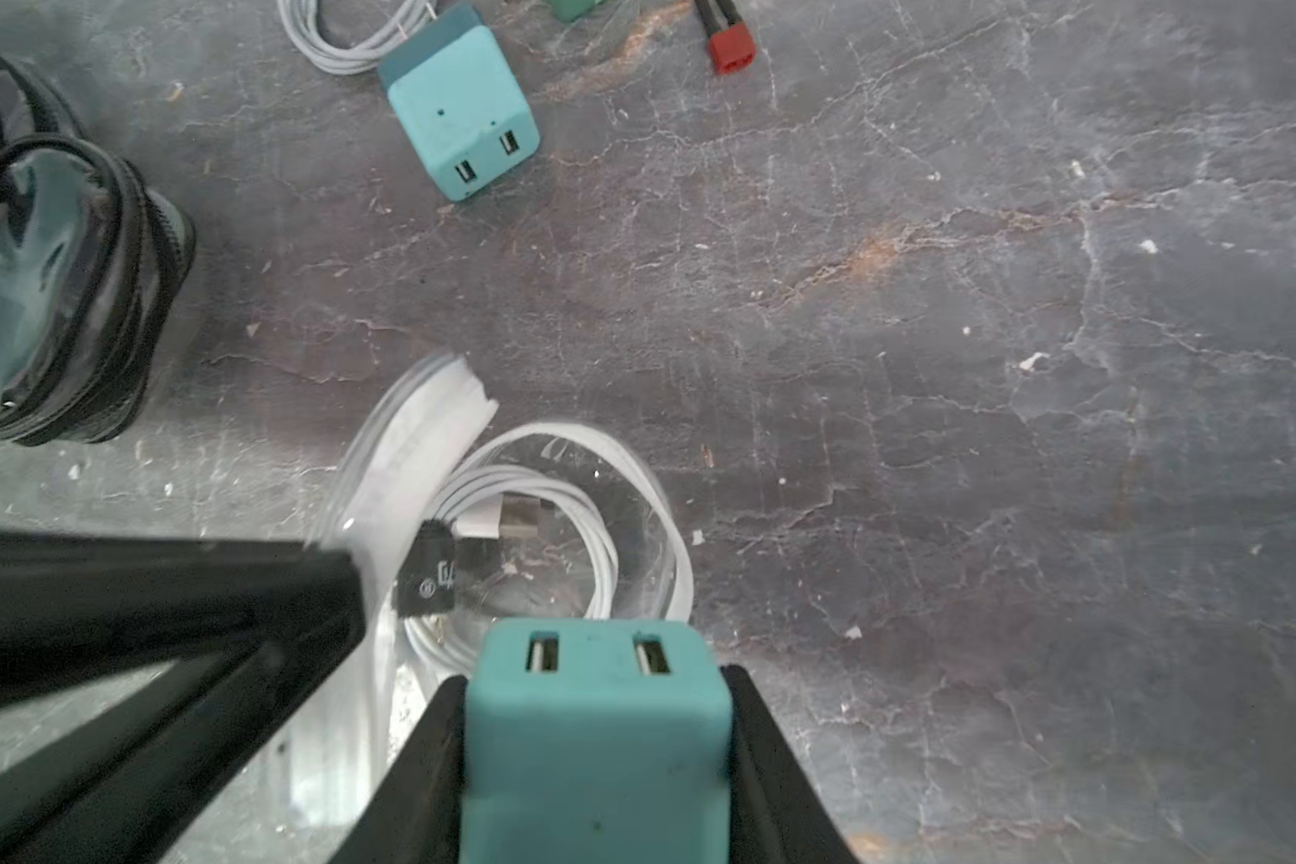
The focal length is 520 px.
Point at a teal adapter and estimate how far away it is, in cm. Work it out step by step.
Location: (595, 802)
Endpoints: (465, 758), (728, 763)
Span in the image = √((728 − 465)² + (763 − 758)²) = 263 px
Physical span ≈ 3.9 cm
Distance = focal length × physical span / span in the image = 520 × 3.9 / 263 = 7.7 cm
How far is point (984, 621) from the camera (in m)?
0.15
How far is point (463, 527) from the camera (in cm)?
17.7
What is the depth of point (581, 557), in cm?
17.6
